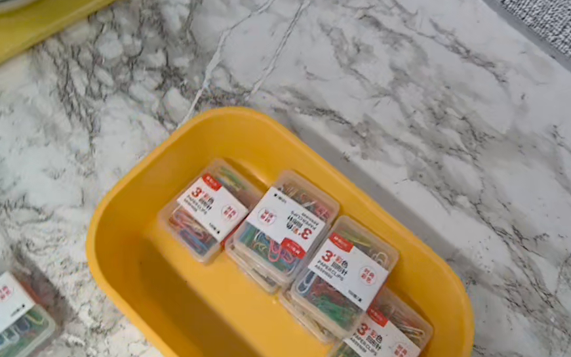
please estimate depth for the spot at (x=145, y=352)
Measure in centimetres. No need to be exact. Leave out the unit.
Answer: 31
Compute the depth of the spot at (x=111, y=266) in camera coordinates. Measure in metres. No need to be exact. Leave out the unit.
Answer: 0.30
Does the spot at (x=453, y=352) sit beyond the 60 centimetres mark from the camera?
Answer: no
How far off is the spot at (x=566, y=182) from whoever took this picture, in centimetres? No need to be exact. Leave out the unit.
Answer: 41
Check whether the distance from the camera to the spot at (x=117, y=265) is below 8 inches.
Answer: no
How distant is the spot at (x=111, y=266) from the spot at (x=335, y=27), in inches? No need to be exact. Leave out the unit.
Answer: 13
